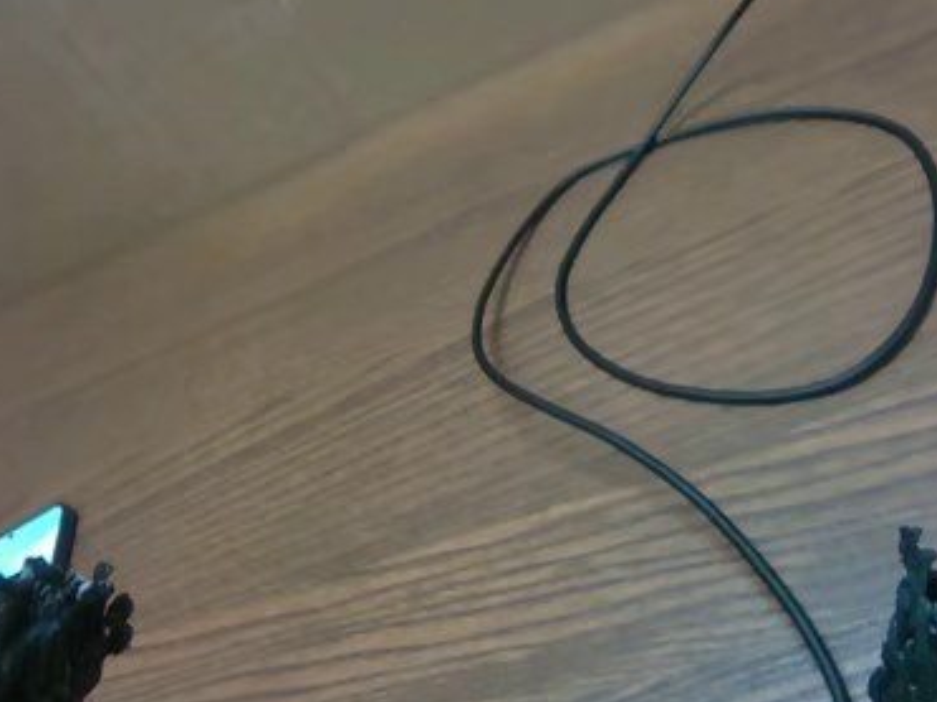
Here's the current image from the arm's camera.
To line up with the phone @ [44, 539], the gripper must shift left.
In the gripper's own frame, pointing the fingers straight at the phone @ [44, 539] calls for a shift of 24.5 centimeters to the left and 22.1 centimeters down.
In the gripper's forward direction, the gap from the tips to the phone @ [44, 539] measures 27.1 centimeters.
